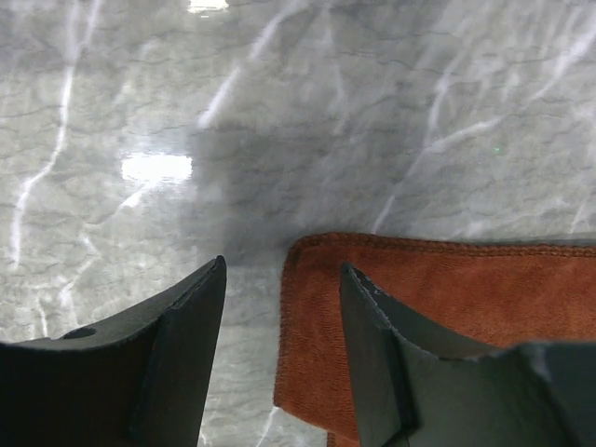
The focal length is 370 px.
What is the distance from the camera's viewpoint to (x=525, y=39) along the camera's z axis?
12.1cm

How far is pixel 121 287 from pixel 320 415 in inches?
4.73

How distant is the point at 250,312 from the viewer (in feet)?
0.569

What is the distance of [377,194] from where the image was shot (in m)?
0.146

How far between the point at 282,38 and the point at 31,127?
9.2 cm

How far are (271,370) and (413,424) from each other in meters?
0.142

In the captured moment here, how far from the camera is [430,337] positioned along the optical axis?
7.5cm

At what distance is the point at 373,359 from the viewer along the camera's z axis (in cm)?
8.6

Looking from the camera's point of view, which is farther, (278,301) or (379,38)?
(278,301)

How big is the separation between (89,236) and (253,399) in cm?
12.7

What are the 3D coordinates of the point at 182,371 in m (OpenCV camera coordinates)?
(-0.030, 0.038, 0.096)

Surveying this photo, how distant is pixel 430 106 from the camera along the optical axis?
0.130 metres

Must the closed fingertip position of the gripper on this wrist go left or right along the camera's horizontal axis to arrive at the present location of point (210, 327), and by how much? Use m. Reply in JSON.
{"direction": "left", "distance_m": 0.024}

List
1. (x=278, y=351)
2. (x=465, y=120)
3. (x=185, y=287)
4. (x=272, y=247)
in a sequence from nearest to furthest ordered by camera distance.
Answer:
1. (x=185, y=287)
2. (x=465, y=120)
3. (x=272, y=247)
4. (x=278, y=351)

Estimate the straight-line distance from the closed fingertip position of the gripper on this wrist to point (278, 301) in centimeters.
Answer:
2.8

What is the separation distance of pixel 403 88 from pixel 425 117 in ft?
0.046

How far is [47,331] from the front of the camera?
172 millimetres

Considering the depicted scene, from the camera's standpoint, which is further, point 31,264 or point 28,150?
point 31,264

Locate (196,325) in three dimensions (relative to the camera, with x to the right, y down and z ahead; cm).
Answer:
(-3.0, 3.0, 10.8)

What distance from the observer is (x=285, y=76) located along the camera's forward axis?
0.401 ft

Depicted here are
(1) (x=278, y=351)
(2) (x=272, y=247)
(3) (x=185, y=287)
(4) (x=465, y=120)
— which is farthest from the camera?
(1) (x=278, y=351)

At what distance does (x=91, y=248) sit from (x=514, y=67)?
0.574 feet

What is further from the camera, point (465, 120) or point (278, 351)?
point (278, 351)

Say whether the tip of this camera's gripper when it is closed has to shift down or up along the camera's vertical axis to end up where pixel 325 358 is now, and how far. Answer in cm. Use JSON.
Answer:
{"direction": "down", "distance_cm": 4.8}

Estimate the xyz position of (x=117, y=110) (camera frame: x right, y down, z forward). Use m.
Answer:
(-0.061, -0.040, 0.124)

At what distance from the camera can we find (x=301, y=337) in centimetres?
17.6

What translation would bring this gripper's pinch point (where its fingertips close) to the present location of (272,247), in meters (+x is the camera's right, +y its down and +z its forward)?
(-0.004, -0.009, 0.006)
